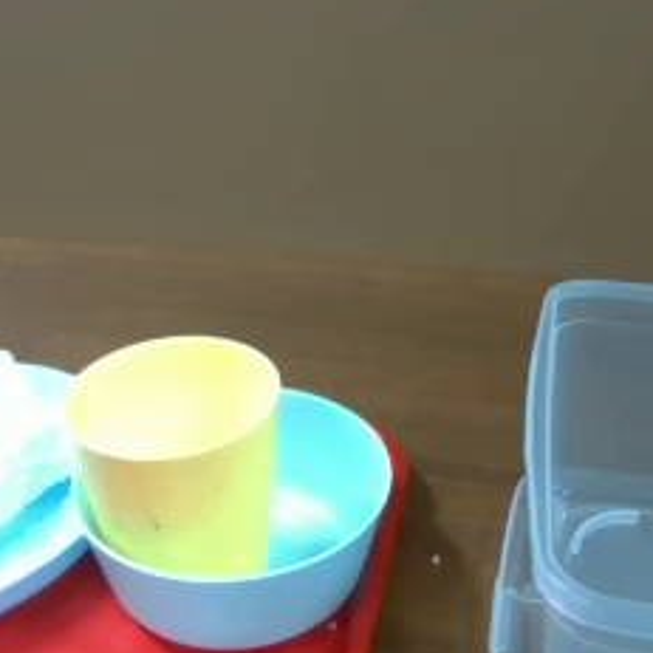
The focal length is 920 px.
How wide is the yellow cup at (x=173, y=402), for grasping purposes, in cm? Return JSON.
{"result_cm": 6.3}
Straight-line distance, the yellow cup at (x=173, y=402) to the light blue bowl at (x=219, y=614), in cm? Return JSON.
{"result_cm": 7.9}
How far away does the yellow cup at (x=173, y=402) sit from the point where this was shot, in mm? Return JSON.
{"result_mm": 346}
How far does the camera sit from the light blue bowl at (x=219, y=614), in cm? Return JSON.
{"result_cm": 31.0}
